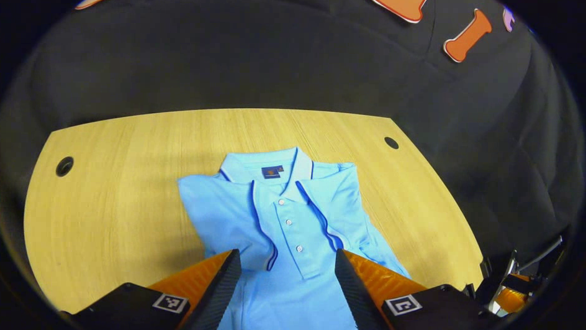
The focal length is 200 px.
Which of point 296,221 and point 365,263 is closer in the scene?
point 365,263

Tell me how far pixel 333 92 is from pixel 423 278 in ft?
1.753

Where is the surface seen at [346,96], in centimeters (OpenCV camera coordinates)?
(14.6, -21.6, 50.4)

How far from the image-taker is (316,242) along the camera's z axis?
0.280 metres

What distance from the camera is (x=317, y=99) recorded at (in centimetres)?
49.1

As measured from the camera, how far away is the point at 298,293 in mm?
215

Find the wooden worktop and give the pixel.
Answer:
(115, 192)

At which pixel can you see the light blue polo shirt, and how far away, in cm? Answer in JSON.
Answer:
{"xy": [289, 242], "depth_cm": 26.8}

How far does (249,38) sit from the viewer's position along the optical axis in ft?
0.922

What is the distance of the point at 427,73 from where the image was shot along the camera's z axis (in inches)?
16.81

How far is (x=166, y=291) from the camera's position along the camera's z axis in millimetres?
69

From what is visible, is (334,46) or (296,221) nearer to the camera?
(296,221)

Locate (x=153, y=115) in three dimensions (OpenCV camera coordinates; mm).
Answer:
(-317, -133, 361)

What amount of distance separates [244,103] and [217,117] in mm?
73

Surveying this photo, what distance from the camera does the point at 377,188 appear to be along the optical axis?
0.402 metres

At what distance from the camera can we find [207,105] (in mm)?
405

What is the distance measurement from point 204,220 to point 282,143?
24.1 cm

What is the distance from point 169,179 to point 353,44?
464 millimetres

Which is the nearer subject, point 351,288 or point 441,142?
point 351,288
